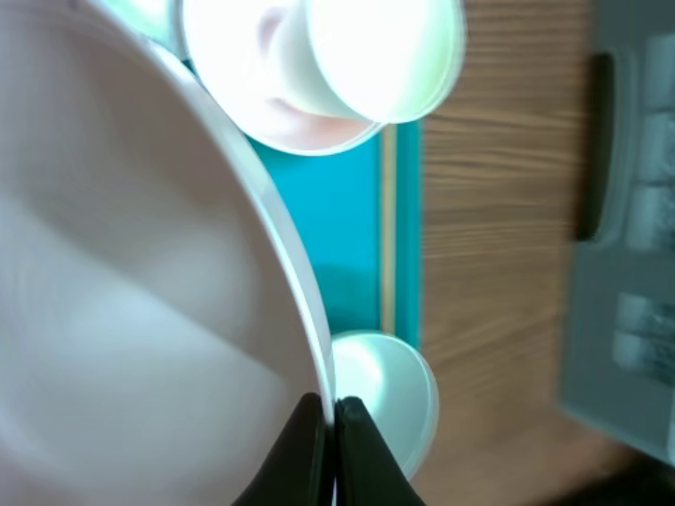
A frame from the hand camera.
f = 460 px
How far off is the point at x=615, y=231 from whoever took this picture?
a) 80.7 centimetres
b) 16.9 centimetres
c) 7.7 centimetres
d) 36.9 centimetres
d
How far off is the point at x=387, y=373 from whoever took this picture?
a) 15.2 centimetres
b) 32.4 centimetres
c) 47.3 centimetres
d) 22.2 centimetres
b
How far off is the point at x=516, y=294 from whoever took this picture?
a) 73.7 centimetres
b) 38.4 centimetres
b
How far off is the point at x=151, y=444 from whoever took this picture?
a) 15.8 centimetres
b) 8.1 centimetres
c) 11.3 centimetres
c
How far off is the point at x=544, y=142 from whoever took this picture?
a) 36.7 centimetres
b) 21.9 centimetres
a
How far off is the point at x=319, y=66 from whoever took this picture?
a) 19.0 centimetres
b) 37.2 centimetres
a
